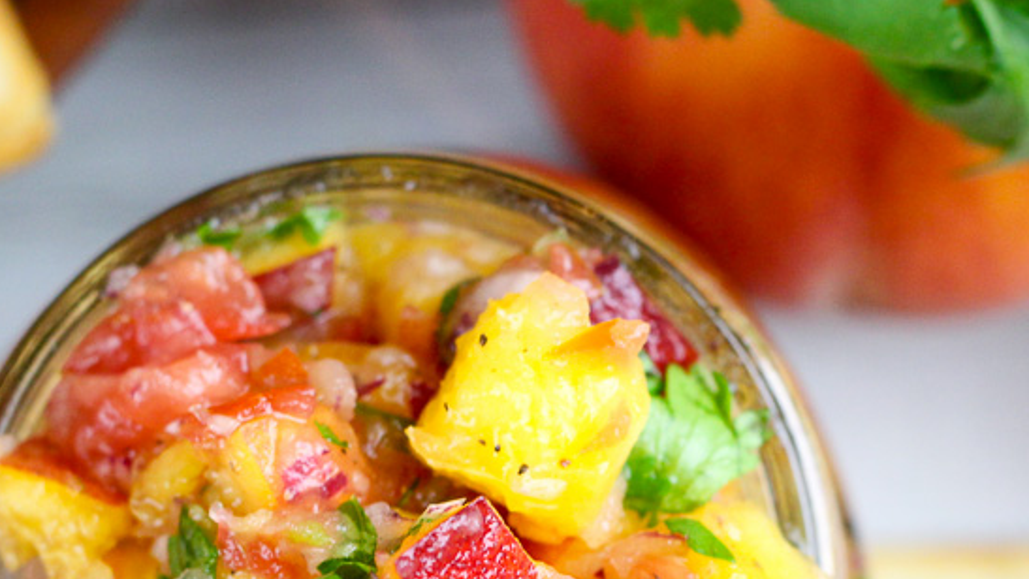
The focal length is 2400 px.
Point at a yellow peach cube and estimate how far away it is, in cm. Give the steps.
Pixel: (540, 410)
Endpoints: (527, 534), (555, 277)
Size in pixels = √((555 - 527)² + (534 - 277)²) = 259 px
Real size ≈ 2.0 cm
Depth = focal length · real size / size in pixels = 2400 · 2.0 / 259 = 18.5 cm
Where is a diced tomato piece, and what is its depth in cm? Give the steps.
Pixel: (175, 312)
Endpoints: (68, 358), (254, 284)
Size in pixels = √((254 - 68)² + (358 - 284)²) = 200 px
Real size ≈ 1.7 cm
Depth = focal length · real size / size in pixels = 2400 · 1.7 / 200 = 20.4 cm
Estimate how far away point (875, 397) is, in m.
0.297
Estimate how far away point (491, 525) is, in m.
0.185
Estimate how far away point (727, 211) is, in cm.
26.7
